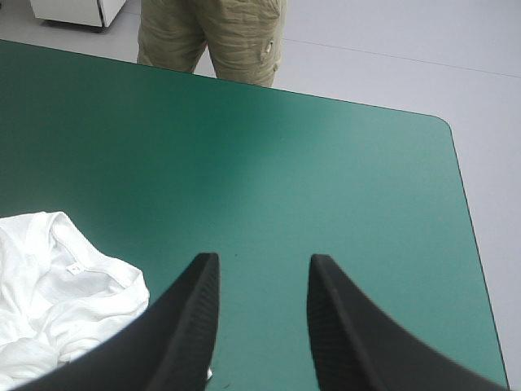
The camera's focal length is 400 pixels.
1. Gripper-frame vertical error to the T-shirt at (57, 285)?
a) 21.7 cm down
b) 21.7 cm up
a
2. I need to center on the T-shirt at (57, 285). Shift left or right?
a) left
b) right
a
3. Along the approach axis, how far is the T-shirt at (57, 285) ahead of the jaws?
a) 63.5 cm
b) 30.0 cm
b
